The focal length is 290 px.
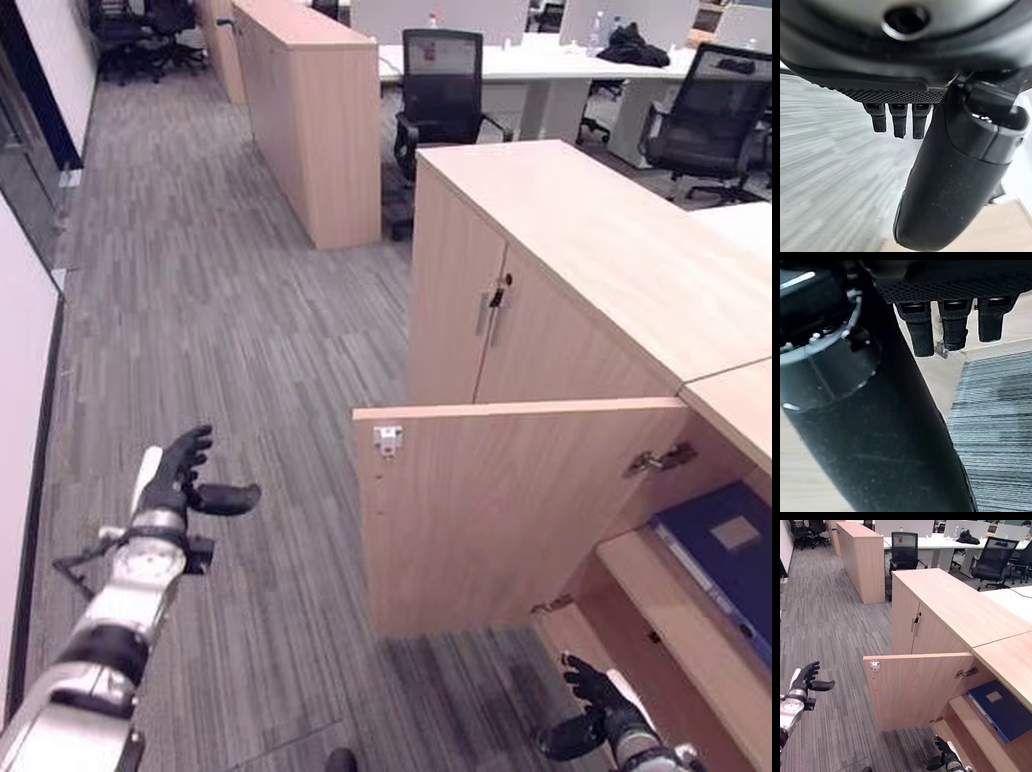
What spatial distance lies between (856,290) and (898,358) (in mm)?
20

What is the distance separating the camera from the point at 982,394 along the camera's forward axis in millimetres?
723

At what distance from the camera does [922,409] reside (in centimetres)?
8.1

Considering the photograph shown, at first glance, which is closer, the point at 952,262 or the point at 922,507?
the point at 952,262

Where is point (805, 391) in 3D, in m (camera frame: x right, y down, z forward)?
(-0.022, 0.001, 0.064)

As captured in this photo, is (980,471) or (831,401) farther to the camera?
(980,471)

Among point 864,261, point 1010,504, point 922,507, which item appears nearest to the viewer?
point 864,261

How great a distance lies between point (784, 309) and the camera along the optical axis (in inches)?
2.41

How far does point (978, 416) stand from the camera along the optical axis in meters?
0.716

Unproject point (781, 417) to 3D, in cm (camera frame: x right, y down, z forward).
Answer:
(-16.7, 4.2, 39.8)

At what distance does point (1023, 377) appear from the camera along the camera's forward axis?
2.199 ft

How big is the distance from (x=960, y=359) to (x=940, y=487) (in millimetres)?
653

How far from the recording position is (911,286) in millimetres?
74

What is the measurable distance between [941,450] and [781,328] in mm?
55

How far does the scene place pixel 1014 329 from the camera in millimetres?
636

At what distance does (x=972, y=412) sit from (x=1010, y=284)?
2.216 feet

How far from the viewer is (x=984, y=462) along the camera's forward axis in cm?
68.3

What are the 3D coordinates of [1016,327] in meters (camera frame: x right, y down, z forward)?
(0.249, -0.133, 0.634)

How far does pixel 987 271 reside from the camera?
68 mm

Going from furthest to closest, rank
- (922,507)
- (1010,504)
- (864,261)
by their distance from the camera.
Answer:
(1010,504) > (922,507) > (864,261)

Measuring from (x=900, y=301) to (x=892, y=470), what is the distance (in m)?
0.047

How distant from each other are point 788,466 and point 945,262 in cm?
42.3
